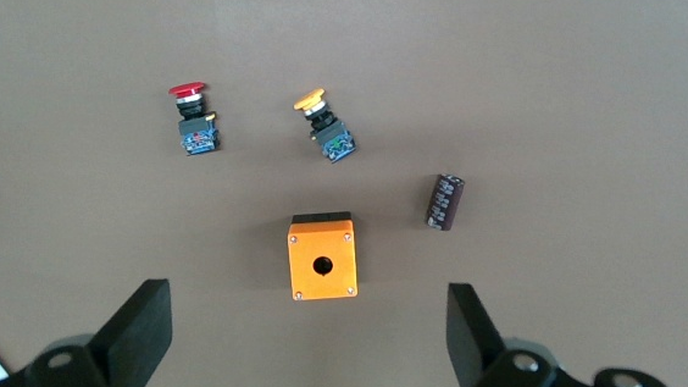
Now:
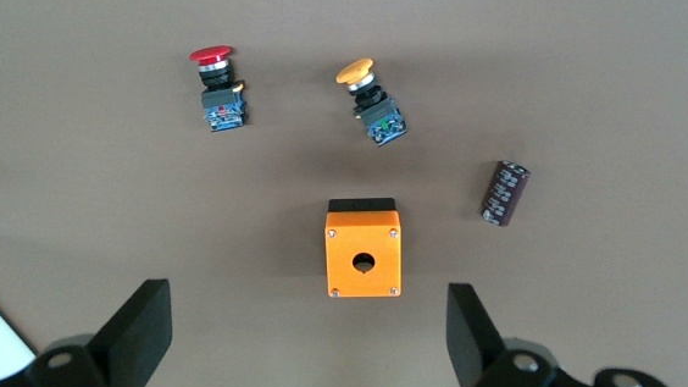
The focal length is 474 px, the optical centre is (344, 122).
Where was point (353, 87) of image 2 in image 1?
[308, 112]
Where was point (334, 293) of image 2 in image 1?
[298, 296]
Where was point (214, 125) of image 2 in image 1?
[189, 149]
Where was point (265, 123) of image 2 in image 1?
[234, 148]
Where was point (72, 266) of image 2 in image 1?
[57, 289]
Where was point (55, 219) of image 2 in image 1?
[43, 243]
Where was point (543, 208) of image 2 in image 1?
[479, 214]
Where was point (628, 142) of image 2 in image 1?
[545, 153]
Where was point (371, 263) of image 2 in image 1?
[329, 265]
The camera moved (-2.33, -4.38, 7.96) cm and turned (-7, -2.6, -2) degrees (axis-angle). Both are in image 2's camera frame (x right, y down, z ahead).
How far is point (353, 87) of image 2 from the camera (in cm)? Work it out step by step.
Match in image 1: (308, 112)
Lens distortion: small
Without the rotation = (308, 112) rotated by (7, 2.6, 2) degrees = (331, 53)
Disparity in y = 53 - 87 = -34 px
Pixels from centre = 53 - 122 = -69 px
Depth = (focal length * move down - pixels from centre * move ahead) / disparity = (474 * (-4.38) - (-69) * 7.96) / (-34) = (-2076.12 - (-549.24)) / (-34) = -1526.88 / (-34) = 44.9 cm
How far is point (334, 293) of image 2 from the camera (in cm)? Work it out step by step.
Match in image 1: (298, 296)
Lens distortion: small
Without the rotation = (298, 296) rotated by (7, 2.6, 2) degrees = (316, 231)
Disparity in y = 231 - 293 = -62 px
Pixels from centre = 231 - 122 = 109 px
Depth = (focal length * move down - pixels from centre * move ahead) / disparity = (474 * (-4.38) - 109 * 7.96) / (-62) = (-2076.12 - 867.64) / (-62) = -2943.76 / (-62) = 47.5 cm
